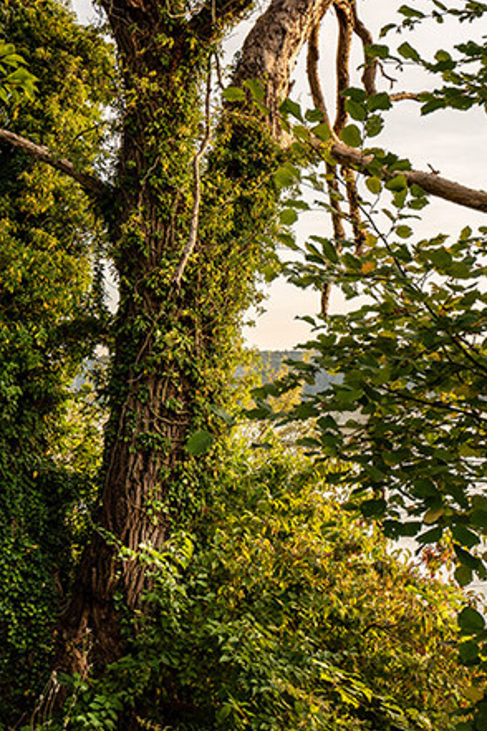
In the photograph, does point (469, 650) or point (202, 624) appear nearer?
point (469, 650)

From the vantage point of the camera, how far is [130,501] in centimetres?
743

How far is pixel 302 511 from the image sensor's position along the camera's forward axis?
25.5 ft

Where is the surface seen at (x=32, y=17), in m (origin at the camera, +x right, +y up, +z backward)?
(-2.17, 3.53, -8.10)

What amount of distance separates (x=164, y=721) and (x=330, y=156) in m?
6.03

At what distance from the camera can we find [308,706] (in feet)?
21.6

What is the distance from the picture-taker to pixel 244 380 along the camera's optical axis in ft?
24.8

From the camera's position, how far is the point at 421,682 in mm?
7354

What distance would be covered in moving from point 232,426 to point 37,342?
2361 mm

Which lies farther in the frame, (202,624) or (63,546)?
(63,546)

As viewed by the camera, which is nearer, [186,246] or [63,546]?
[186,246]

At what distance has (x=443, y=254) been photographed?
2273mm

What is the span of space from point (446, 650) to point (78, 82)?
617 centimetres

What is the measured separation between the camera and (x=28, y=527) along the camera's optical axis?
27.7ft

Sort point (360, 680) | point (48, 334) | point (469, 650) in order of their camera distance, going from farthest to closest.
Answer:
1. point (48, 334)
2. point (360, 680)
3. point (469, 650)

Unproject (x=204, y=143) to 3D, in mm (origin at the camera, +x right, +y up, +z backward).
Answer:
(-320, 1788, -6563)

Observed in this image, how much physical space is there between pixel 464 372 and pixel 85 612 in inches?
236

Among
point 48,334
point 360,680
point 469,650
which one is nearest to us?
point 469,650

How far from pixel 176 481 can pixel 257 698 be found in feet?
5.79

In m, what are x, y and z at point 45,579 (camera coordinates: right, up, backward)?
(-1.76, -1.82, -8.29)

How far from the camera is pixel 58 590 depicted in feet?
27.3

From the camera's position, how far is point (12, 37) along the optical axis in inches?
321

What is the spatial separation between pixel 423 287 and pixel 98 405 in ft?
19.0
